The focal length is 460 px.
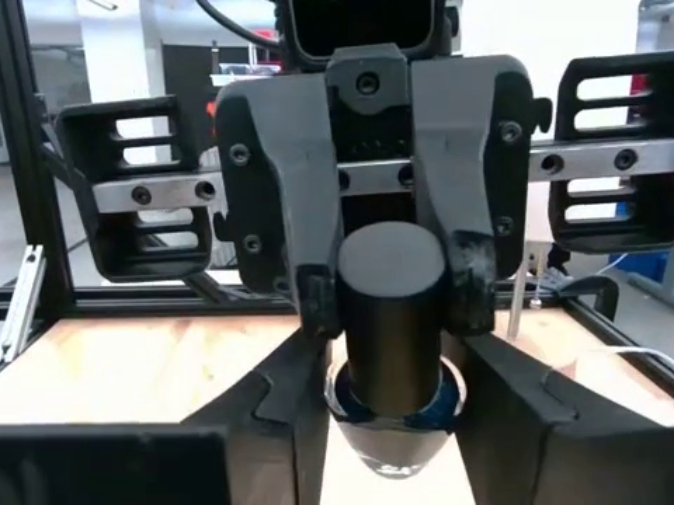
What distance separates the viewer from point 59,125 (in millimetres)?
132

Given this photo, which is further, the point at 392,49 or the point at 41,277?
the point at 41,277

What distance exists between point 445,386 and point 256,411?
0.046m

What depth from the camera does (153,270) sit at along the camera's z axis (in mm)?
151

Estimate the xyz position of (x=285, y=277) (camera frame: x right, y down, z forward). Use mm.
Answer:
(-14, 7, 126)

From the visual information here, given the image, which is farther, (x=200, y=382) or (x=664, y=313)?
(x=664, y=313)

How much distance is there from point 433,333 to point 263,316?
22.66 inches

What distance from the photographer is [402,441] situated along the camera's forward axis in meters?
0.088

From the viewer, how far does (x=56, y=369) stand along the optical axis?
1.652 ft

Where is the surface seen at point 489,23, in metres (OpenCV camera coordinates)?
(0.131, -0.198, 0.388)

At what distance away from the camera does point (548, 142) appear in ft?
0.432

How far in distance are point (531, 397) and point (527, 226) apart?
0.375 meters

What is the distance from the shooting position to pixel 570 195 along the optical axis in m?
0.140

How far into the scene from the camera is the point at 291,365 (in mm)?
76

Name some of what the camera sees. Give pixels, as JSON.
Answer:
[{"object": "small nail polish bottle", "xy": [389, 330]}]

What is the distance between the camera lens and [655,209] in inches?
5.50

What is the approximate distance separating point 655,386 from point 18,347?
723 millimetres

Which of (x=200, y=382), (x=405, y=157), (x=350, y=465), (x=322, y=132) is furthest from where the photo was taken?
(x=200, y=382)
